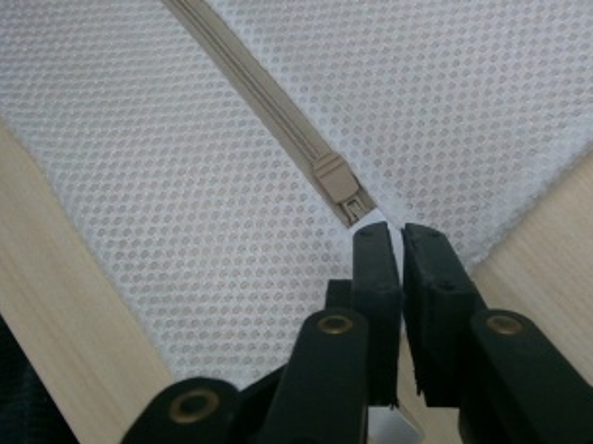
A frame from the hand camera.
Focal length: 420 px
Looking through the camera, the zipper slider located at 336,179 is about 14.3 centimetres away.
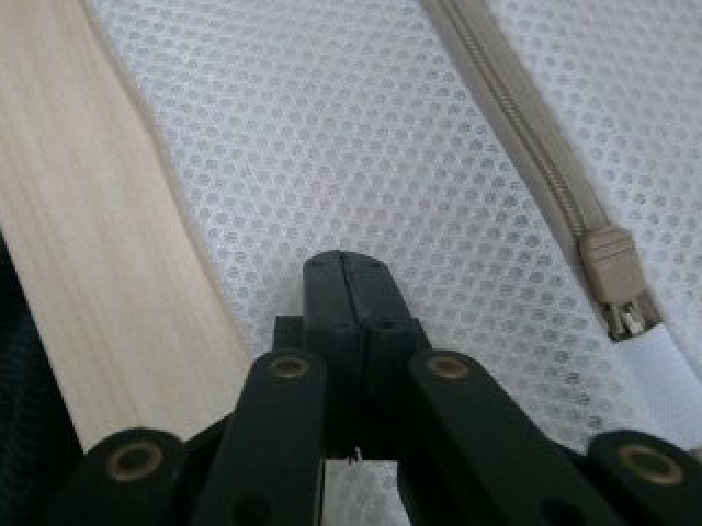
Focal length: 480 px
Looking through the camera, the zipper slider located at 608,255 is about 10.7 centimetres away.
